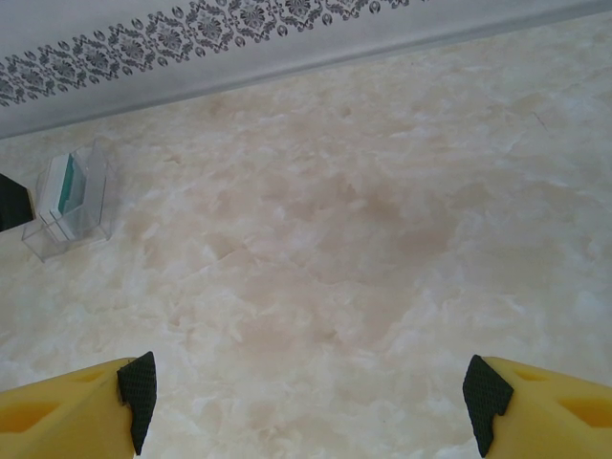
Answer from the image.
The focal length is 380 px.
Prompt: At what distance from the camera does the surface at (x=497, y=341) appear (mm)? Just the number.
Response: 279

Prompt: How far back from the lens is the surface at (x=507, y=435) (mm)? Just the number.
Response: 76

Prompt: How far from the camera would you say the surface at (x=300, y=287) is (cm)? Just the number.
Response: 34.5

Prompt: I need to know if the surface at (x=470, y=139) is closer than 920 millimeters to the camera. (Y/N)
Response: Y.

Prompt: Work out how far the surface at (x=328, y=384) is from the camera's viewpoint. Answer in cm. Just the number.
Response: 29.7

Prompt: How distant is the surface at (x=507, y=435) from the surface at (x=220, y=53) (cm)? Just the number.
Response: 54.7

